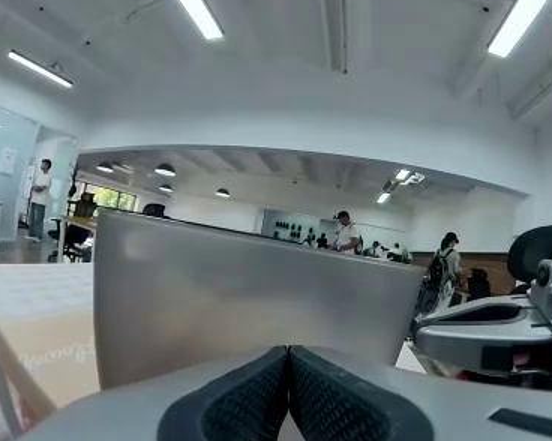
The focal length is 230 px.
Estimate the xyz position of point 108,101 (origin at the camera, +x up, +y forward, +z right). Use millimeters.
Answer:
(2991, 4621, -4113)

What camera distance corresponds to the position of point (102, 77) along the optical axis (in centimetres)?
425.0

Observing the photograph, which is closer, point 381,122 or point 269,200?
point 381,122

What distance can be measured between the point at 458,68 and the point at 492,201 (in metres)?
3.133

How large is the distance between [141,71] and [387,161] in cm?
524.7

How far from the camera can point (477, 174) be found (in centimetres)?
264.2

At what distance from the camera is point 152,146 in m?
4.141

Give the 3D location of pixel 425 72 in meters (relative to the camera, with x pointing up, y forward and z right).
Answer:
(2.374, 2.845, 2.296)

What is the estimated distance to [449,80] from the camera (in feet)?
9.090

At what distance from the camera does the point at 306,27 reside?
2754mm

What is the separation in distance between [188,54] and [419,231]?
7117 millimetres

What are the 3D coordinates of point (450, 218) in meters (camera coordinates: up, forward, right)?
(0.126, 5.031, 4.558)

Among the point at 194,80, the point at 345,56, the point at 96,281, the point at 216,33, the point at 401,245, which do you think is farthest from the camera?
the point at 401,245

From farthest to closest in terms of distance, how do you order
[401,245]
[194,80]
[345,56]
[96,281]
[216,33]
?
[401,245]
[194,80]
[345,56]
[216,33]
[96,281]

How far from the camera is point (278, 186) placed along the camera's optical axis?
6.226 meters

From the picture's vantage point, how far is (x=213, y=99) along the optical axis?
150.01 inches

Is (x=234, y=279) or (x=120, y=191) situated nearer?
(x=234, y=279)

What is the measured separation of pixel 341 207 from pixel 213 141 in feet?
12.353

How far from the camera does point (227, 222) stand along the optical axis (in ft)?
20.966

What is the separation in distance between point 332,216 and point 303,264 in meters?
6.022

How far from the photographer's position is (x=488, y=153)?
2.615 meters

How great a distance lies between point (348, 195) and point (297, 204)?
1432mm

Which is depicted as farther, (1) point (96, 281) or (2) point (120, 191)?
(2) point (120, 191)
